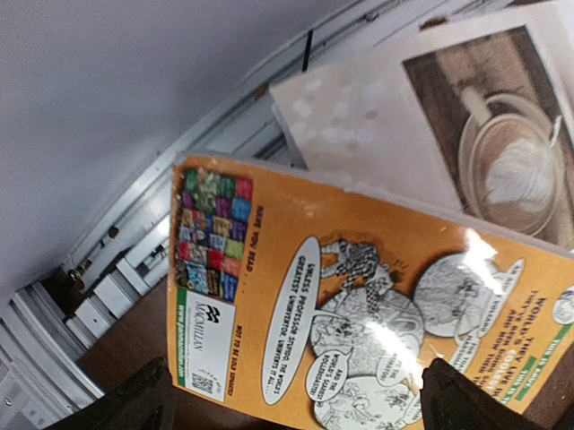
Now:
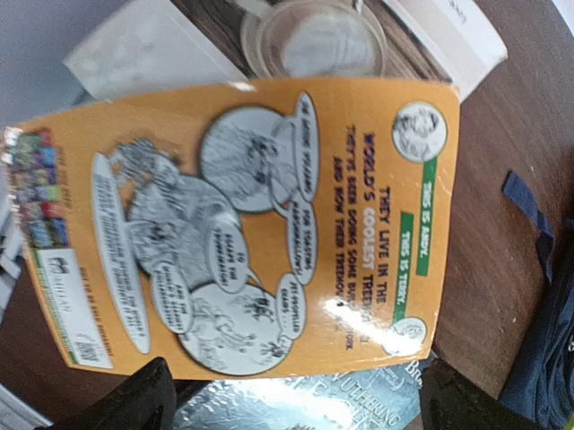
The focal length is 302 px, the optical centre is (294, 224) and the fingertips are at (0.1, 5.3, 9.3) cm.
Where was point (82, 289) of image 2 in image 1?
[227, 341]
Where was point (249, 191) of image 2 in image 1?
[442, 319]
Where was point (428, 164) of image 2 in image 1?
[565, 327]
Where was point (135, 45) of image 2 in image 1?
[358, 107]
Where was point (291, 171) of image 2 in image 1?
[479, 312]
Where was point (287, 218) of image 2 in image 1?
[458, 345]
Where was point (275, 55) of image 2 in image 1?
[482, 171]
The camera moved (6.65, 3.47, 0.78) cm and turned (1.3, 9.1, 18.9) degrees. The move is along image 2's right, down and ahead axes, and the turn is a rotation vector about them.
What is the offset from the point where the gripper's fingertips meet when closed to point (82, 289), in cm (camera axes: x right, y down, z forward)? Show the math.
Same point in image 1: (227, 341)
Lens distortion: too large to triangulate
Depth ≈ 11.0 cm
Right of the camera ≈ -9.5 cm
Down from the camera ≈ 2.9 cm
From the fingertips = (right, down, depth) − fingertips = (-9.5, 2.9, 11.0) − (0.1, 5.3, 9.3) = (-9.6, -2.4, 1.7) cm
Is that point where the fingertips would close? no
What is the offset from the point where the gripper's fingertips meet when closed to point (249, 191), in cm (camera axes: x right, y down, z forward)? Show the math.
Same point in image 1: (442, 319)
Lens distortion: too large to triangulate
Depth ≈ 10.8 cm
Right of the camera = (x − centre x) × depth / focal length = (249 − 294) × 10.8 / 302 = -1.6 cm
Down from the camera = (y − centre y) × depth / focal length = (191 − 224) × 10.8 / 302 = -1.2 cm
From the fingertips = (right, down, depth) − fingertips = (-1.6, -1.2, 10.8) − (0.1, 5.3, 9.3) = (-1.7, -6.5, 1.5) cm
Is that point where the fingertips would close? no
